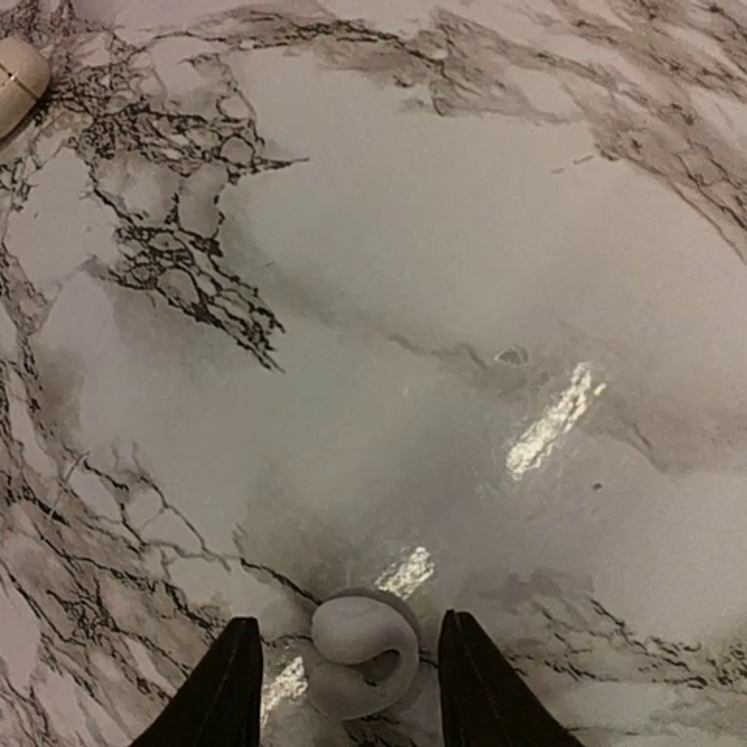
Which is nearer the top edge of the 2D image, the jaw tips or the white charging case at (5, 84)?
The white charging case at (5, 84)

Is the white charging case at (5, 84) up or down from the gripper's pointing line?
Up

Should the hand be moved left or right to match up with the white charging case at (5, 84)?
Left

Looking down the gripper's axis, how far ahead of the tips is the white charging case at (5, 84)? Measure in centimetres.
Approx. 13 centimetres

